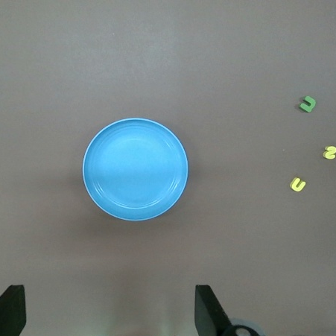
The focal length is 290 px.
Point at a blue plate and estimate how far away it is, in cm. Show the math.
Location: (135, 168)
Edges: (82, 169), (188, 169)
Apparent size = 188 - 82 = 106 px
Physical size ~ 19.8 cm
Depth = focal length * physical size / apparent size = 290 * 19.8 / 106 = 54.2 cm
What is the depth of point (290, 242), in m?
0.606
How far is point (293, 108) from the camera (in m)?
0.536
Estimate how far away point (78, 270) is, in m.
0.620
